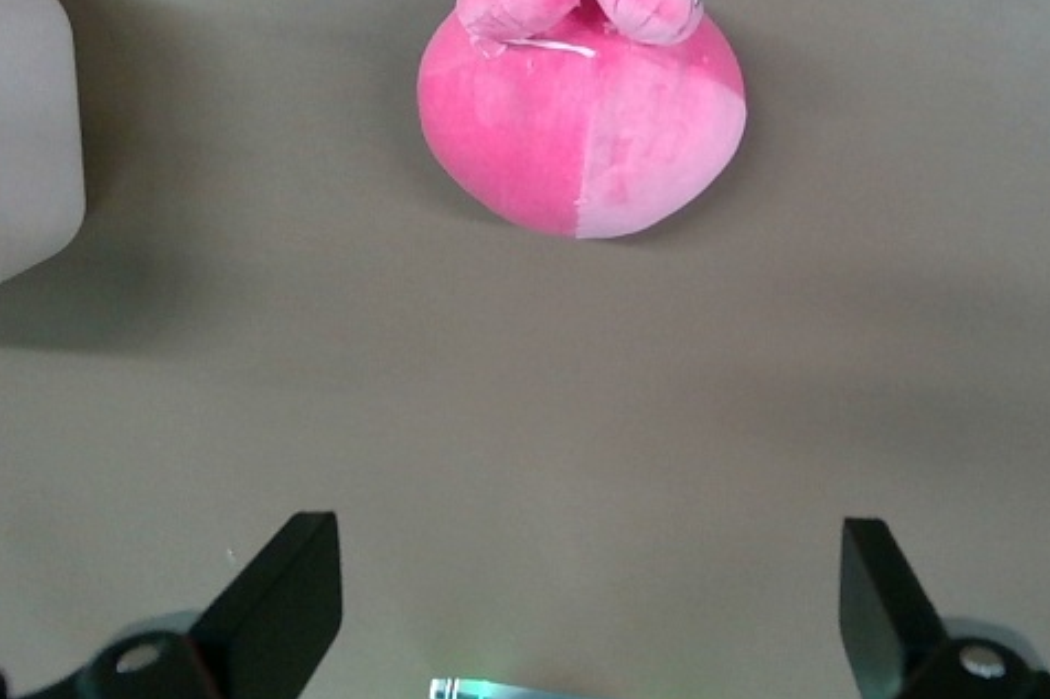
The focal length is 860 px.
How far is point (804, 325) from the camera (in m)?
0.61
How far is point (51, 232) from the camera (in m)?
0.53
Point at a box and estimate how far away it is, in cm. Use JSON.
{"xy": [16, 201], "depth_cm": 48.6}
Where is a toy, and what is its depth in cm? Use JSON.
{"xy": [579, 87], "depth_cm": 42.8}
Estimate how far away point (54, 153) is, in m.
0.53
